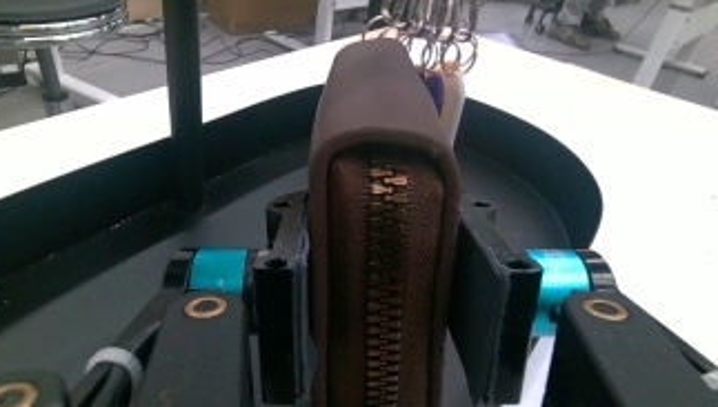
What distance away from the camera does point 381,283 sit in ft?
0.29

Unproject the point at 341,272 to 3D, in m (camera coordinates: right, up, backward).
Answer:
(-0.003, -0.013, -0.087)

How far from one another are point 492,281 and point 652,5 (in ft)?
12.46

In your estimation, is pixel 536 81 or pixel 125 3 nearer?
pixel 536 81

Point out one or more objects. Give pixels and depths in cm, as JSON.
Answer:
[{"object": "thin black upright post", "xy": [181, 74], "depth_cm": 16.9}, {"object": "brown leather zip pouch", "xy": [381, 241], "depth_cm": 8.5}, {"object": "black oval tray", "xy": [32, 263], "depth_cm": 16.1}]

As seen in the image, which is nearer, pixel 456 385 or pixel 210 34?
pixel 456 385

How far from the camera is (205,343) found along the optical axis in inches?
2.45

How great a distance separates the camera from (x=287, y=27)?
8.072 feet

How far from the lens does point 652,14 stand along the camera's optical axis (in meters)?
3.12

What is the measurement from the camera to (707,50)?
2941 millimetres

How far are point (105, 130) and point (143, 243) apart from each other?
0.436ft

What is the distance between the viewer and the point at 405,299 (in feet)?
0.29

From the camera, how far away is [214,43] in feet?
7.36

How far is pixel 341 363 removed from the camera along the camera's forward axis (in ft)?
0.30

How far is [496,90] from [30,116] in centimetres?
168.2

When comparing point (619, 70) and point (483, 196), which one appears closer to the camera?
point (483, 196)

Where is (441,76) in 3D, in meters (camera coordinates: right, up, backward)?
(0.036, 0.055, -0.216)

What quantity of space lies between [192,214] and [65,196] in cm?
5.0
